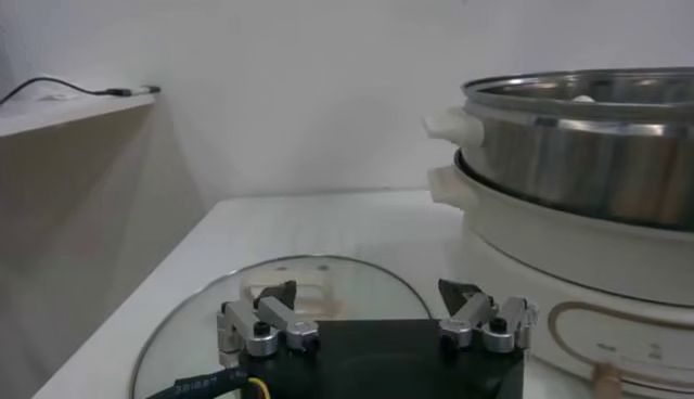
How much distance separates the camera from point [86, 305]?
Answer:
Roughly 0.845m
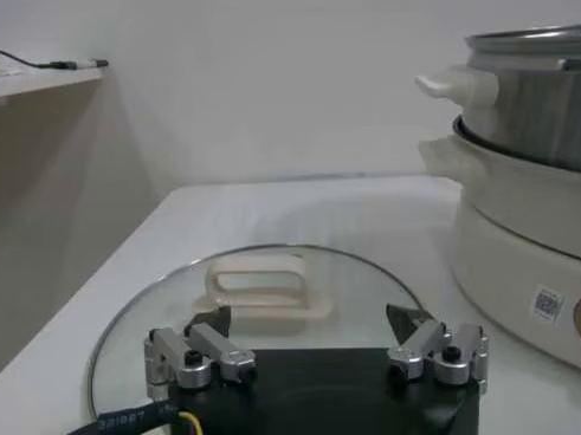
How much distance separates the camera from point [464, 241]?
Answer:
Roughly 0.345m
